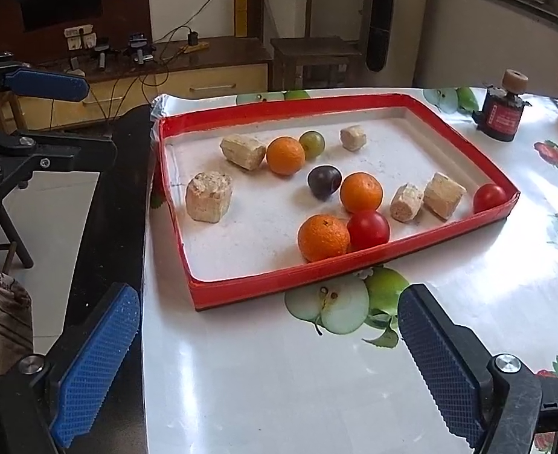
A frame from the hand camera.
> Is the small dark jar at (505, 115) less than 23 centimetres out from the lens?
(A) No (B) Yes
(A) No
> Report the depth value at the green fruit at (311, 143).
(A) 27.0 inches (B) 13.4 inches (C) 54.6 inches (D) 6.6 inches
(B) 13.4 inches
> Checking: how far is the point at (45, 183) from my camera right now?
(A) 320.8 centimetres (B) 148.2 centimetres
(B) 148.2 centimetres
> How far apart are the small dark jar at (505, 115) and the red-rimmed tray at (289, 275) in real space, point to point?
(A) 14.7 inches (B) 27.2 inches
(A) 14.7 inches
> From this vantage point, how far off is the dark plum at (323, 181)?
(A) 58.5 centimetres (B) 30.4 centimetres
(B) 30.4 centimetres
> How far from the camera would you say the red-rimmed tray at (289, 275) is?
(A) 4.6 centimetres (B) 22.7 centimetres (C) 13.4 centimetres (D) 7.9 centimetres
(B) 22.7 centimetres
